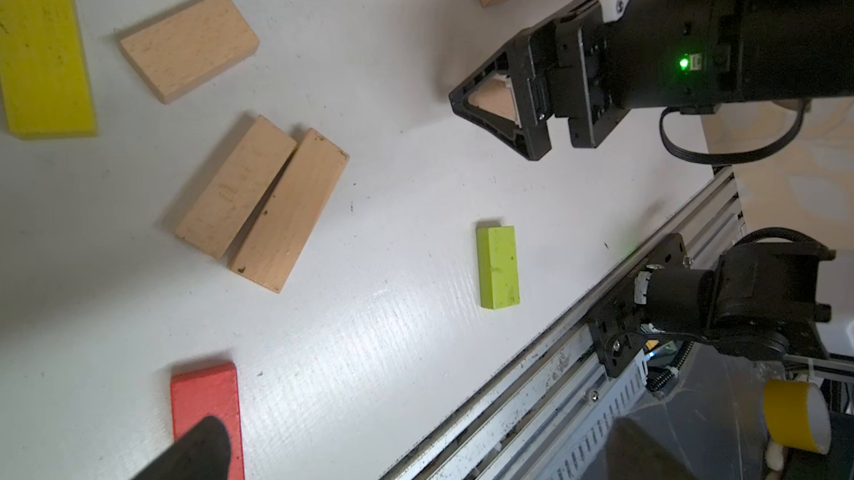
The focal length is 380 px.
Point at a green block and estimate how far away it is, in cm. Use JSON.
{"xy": [494, 238], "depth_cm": 29.5}
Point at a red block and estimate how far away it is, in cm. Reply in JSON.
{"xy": [205, 390], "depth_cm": 18.9}
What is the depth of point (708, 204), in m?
0.523
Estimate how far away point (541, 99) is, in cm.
22.2
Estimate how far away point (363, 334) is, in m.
0.248
